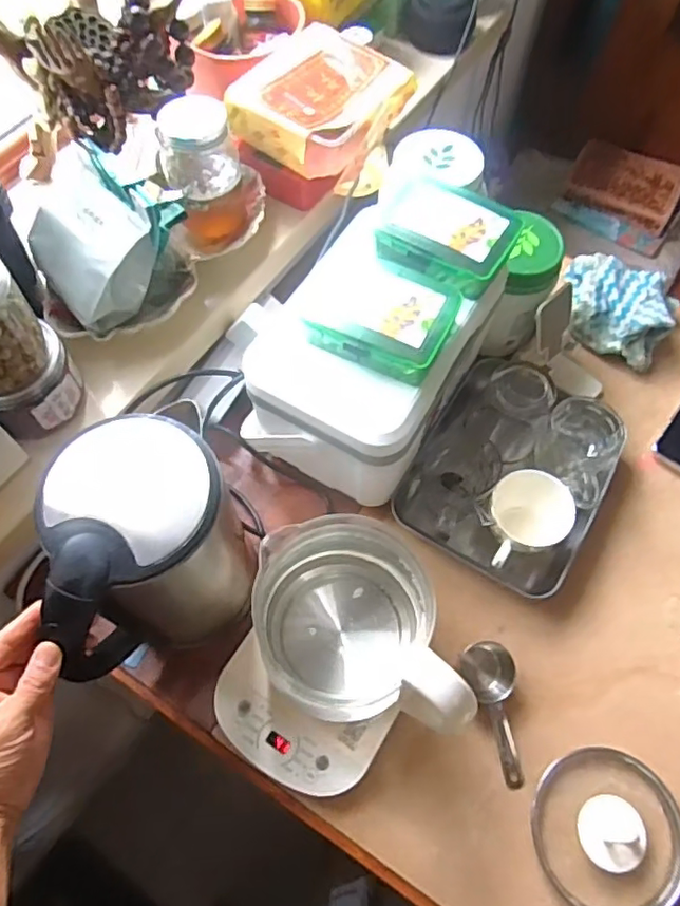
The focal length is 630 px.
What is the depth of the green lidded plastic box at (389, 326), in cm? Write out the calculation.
Opposite edges: (308, 291), (443, 346)
Physical size ≈ 13.6 cm
Size in the image = sqrt((443 - 308)^2 + (346 - 291)^2) = 146 px
Distance = focal length * physical size / size in the image = 630 * 13.6 / 146 = 58.7 cm
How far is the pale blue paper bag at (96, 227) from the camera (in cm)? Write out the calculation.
Opposite edges: (51, 181), (177, 271)
Physical size ≈ 15.3 cm
Size in the image = sqrt((177 - 51)^2 + (271 - 181)^2) = 155 px
Distance = focal length * physical size / size in the image = 630 * 15.3 / 155 = 62.2 cm
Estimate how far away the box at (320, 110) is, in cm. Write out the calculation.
Opposite edges: (245, 73), (374, 144)
Physical size ≈ 17.4 cm
Size in the image = sqrt((374 - 245)^2 + (144 - 73)^2) = 147 px
Distance = focal length * physical size / size in the image = 630 * 17.4 / 147 = 74.6 cm
